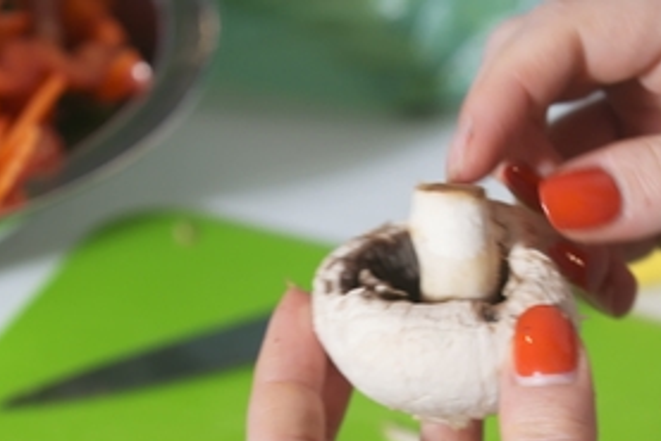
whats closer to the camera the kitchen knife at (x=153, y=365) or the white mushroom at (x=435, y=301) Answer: That's the white mushroom.
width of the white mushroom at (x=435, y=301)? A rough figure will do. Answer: 51 mm wide.
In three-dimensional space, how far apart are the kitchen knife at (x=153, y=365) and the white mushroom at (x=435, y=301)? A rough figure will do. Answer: Estimated: 165 mm.
